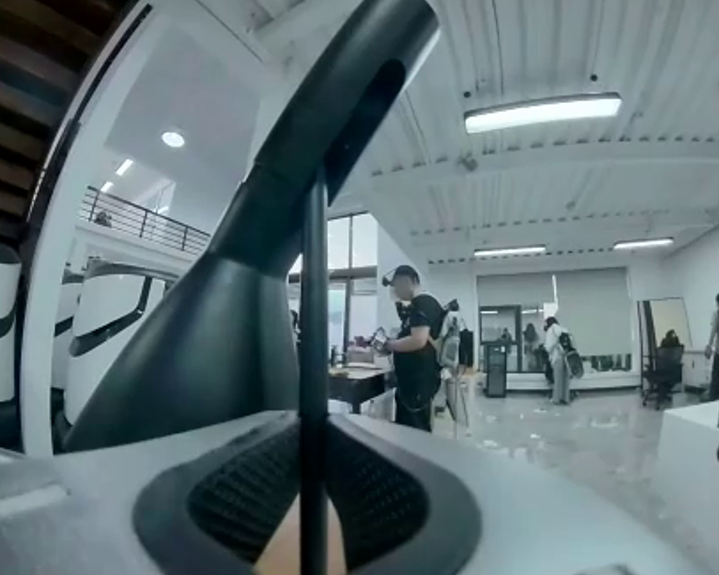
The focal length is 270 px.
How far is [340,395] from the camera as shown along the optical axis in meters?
1.553

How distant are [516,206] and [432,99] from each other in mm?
2420

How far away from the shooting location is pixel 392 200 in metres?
3.417

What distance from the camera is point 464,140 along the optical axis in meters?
2.383

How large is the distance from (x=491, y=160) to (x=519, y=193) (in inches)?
44.08

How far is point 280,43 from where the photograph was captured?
1.189 meters

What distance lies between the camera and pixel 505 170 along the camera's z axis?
247.8cm

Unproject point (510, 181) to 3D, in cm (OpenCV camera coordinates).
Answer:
(190.4, -128.6, 304.2)

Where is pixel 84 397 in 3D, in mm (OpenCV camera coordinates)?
(-1231, 527, 790)

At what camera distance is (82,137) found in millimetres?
593

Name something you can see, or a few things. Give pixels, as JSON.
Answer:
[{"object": "lamp stem", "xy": [314, 360]}]

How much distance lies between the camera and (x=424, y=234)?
484.1 cm

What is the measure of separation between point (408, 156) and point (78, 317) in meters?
3.023

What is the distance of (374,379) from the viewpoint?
5.650ft
